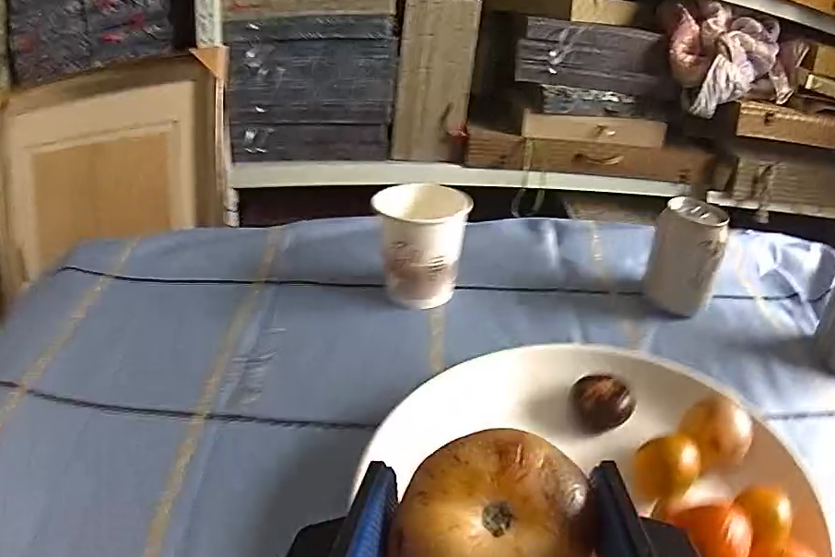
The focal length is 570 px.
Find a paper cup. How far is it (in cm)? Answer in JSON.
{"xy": [421, 247], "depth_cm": 41.8}
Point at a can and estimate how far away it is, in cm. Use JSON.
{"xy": [686, 256], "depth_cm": 44.7}
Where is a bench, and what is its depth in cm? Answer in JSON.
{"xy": [131, 395], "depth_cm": 33.8}
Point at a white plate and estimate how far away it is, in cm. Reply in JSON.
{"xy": [499, 376], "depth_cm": 35.2}
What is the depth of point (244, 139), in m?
1.171
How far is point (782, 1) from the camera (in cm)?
106.2
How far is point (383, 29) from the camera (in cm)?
108.2
